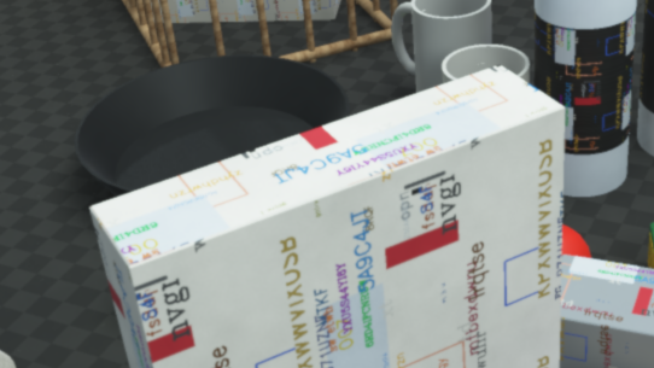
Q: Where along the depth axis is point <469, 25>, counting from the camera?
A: around 1020 millimeters
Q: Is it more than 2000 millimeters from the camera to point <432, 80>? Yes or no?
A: no
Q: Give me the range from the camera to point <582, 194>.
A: around 960 millimeters
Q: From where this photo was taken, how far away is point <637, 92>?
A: around 1092 millimeters
